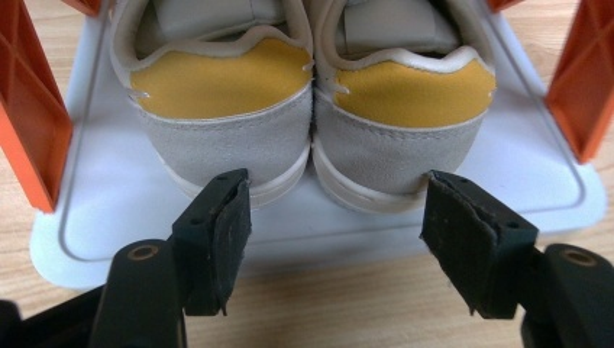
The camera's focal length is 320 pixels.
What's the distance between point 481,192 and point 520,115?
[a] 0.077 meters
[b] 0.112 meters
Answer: b
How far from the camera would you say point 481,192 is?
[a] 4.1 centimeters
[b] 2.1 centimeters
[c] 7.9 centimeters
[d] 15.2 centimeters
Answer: c
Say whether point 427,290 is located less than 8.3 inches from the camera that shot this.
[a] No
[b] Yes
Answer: b
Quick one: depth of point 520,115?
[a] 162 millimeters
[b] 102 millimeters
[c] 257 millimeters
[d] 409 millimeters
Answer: a
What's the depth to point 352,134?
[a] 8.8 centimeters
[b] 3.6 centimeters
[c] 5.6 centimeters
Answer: a
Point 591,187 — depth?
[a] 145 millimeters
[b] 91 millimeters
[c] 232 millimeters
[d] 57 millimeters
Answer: a
